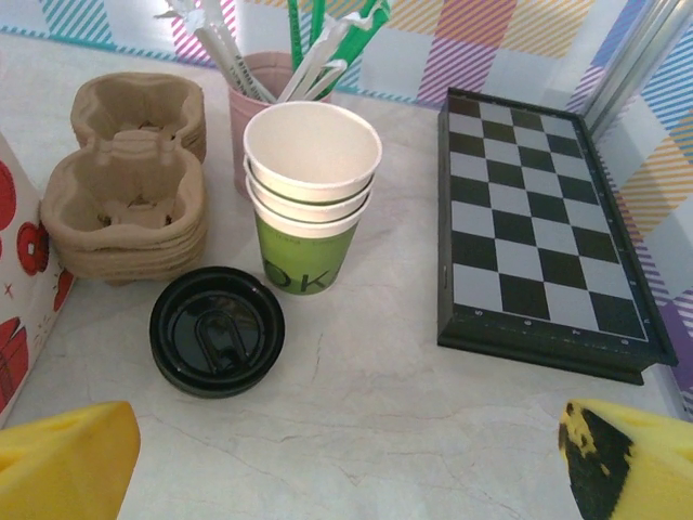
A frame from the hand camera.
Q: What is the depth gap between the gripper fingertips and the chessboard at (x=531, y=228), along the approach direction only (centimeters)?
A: 31.0
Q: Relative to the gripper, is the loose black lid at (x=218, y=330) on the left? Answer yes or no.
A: yes
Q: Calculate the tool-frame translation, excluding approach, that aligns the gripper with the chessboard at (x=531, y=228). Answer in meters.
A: right: 0.178, down: 0.077
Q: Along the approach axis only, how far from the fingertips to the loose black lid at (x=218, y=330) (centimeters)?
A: 18.6
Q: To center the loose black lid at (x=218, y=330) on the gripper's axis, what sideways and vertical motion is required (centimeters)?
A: left: 9.2, down: 10.9
